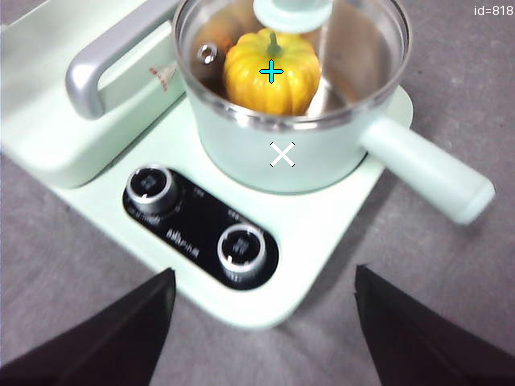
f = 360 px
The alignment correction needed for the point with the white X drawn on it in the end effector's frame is 0.4 inches to the right and 0.4 inches up.
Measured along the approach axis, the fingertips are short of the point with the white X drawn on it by 4.9 inches.
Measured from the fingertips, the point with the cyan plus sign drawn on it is 7.8 inches away.
